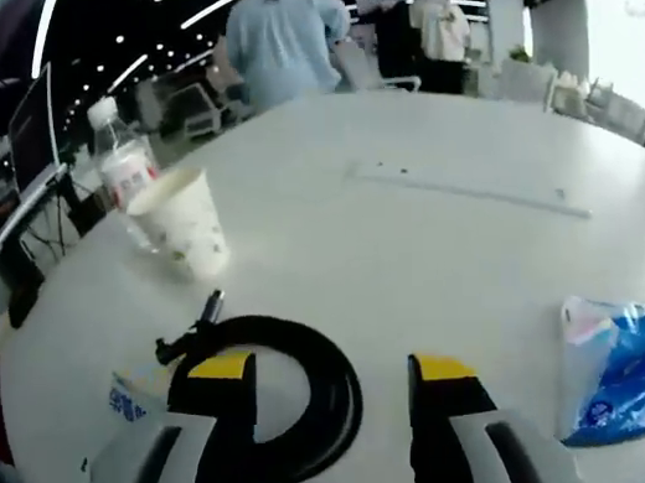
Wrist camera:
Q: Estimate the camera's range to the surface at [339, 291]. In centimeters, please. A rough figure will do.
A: 17 cm
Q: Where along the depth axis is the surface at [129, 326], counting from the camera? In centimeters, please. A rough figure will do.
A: 17 cm
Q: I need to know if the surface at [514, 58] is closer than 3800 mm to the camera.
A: Yep
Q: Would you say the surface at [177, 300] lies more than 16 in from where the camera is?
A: Nope
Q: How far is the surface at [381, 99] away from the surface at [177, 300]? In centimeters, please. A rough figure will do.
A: 70 cm
